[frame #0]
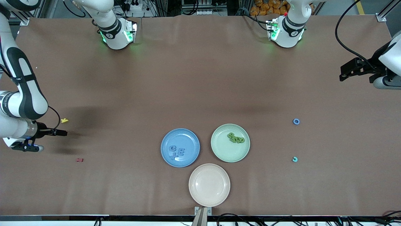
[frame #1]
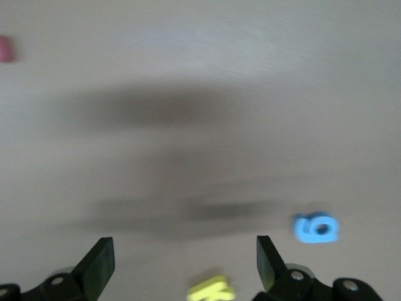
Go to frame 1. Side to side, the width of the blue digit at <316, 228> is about 2.7cm.
